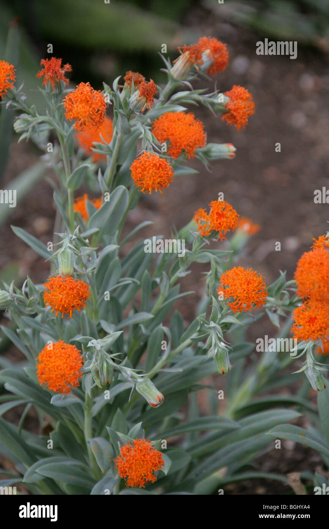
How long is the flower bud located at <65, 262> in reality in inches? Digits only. 0.6
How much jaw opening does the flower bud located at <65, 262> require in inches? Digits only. 0.3
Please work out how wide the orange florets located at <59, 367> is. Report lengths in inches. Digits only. 0.9
